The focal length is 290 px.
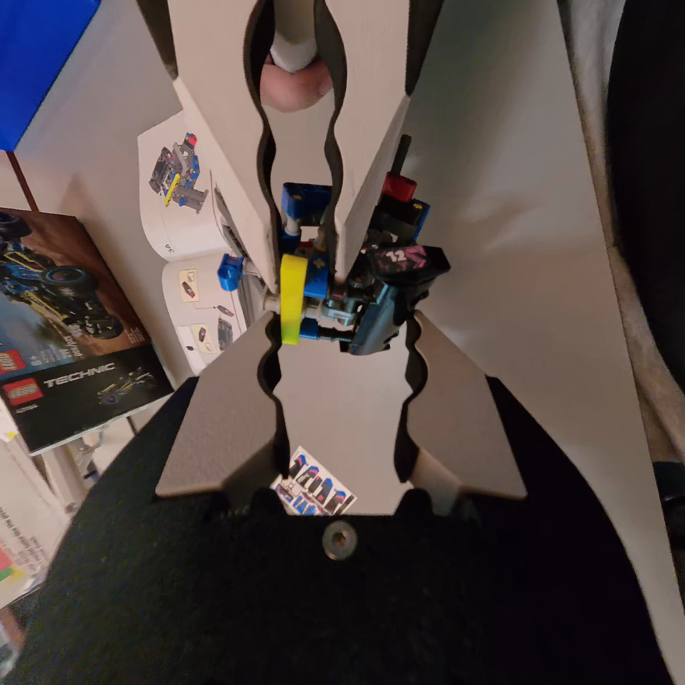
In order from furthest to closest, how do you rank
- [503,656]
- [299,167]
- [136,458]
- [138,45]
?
[138,45]
[299,167]
[136,458]
[503,656]

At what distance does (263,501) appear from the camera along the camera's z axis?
0.192 feet

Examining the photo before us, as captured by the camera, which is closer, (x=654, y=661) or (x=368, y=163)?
(x=654, y=661)

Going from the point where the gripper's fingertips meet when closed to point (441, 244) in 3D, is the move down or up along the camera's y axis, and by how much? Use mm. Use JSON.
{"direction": "up", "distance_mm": 55}

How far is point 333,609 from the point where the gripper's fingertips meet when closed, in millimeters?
123

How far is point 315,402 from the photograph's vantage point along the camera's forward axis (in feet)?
0.932

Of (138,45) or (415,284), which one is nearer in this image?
(415,284)

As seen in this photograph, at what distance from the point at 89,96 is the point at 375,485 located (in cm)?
50.7

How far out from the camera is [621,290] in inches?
7.63

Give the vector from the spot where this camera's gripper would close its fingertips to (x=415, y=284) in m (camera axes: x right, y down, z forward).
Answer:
(0.026, -0.006, -0.052)

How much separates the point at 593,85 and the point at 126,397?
1.576ft

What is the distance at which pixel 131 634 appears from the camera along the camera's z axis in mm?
40

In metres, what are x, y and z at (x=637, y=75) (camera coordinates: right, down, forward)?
(0.159, -0.144, 0.155)

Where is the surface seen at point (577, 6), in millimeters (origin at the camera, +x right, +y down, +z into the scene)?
(152, -217, 186)

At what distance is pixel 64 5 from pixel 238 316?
321mm

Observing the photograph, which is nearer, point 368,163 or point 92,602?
point 92,602

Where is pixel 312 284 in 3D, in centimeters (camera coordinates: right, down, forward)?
(-1.1, -2.1, 10.1)

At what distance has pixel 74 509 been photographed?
339 millimetres

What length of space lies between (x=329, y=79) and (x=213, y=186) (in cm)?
16.6

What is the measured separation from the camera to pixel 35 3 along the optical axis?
0.254 meters

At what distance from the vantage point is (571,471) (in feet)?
0.214

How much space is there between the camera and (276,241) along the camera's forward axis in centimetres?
9.4

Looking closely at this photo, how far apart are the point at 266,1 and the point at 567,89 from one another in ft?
0.562

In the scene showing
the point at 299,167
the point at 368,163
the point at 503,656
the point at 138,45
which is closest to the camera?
the point at 503,656

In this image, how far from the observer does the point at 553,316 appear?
0.186 m

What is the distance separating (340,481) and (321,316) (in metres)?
0.232

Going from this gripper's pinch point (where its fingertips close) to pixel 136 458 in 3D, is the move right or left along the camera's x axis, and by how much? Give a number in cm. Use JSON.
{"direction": "left", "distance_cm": 4.8}
